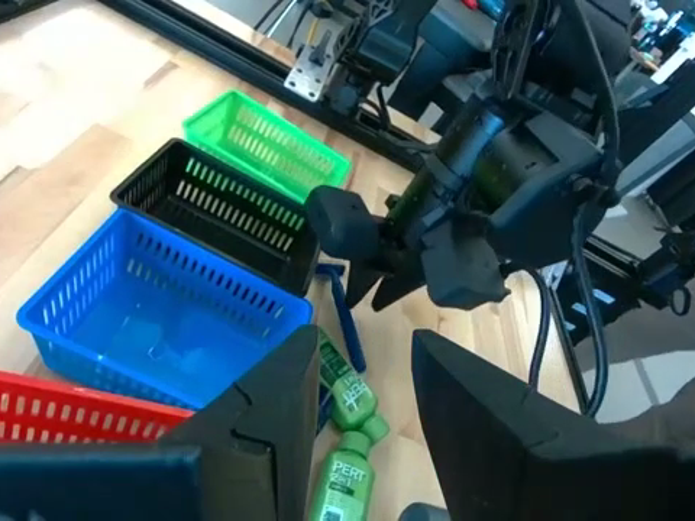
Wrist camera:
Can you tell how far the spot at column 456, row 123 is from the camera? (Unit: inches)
Looks like 12.9 inches.
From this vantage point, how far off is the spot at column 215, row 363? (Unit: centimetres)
That's 33.3 centimetres.
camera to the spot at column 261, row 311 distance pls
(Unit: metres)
Roughly 0.347 metres from the viewpoint.
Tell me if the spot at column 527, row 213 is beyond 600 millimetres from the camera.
no
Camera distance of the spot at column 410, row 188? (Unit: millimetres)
Maybe 358 millimetres.
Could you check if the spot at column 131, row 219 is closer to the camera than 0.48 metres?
yes
